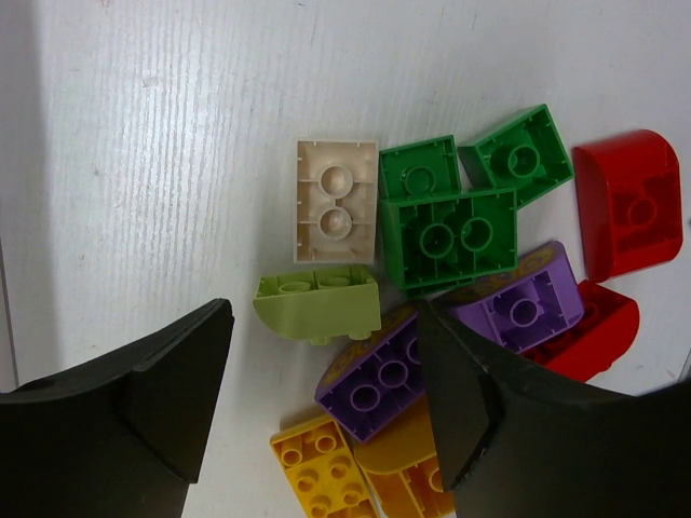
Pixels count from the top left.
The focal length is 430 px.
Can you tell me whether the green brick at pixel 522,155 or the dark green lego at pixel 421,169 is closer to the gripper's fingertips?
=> The dark green lego
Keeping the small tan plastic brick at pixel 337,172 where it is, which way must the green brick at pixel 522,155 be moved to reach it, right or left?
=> Left
